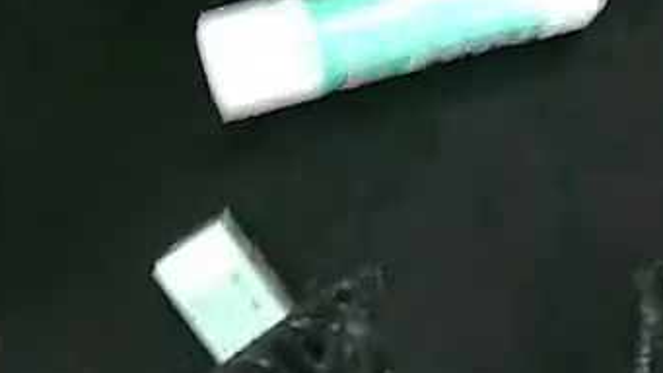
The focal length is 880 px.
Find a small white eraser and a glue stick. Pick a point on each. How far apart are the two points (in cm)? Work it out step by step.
Small white eraser: pixel (214, 278), depth: about 17.7 cm
Glue stick: pixel (298, 45), depth: about 17.2 cm
Difference in the image plane: about 4.9 cm
Depth difference = 17.7 - 17.2 = 0.5 cm
Total distance = sqrt(difference in the image plane^2 + depth difference^2) = sqrt(4.9^2 + 0.5^2) = 4.9 cm
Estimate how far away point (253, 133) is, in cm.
19.1
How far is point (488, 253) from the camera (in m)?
0.201
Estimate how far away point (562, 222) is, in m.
0.203
